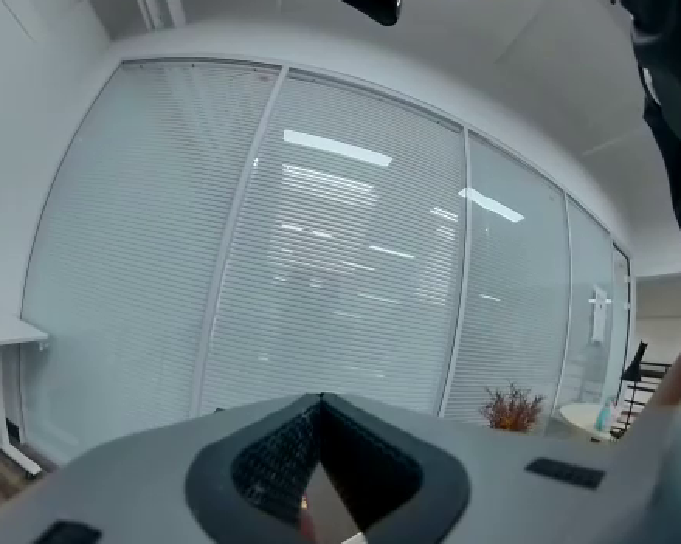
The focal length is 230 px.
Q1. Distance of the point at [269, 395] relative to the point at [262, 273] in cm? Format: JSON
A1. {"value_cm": 49.4}

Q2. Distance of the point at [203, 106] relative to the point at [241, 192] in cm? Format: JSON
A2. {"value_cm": 53.4}

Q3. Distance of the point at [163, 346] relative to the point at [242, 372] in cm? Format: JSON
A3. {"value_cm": 34.1}

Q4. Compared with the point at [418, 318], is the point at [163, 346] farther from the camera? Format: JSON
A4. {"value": false}

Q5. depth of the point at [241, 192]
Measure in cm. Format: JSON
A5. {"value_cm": 88.8}

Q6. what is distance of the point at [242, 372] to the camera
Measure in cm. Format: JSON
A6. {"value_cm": 82.0}

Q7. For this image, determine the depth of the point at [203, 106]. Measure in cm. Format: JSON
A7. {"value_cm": 88.6}

